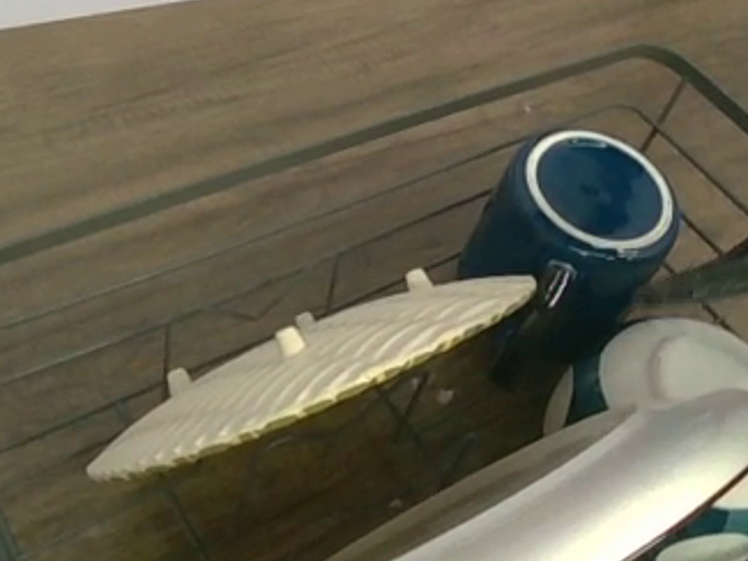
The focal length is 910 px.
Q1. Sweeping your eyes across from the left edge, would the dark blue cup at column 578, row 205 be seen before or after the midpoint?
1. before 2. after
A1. 2.

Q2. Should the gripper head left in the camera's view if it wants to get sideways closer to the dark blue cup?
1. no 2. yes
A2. 1.

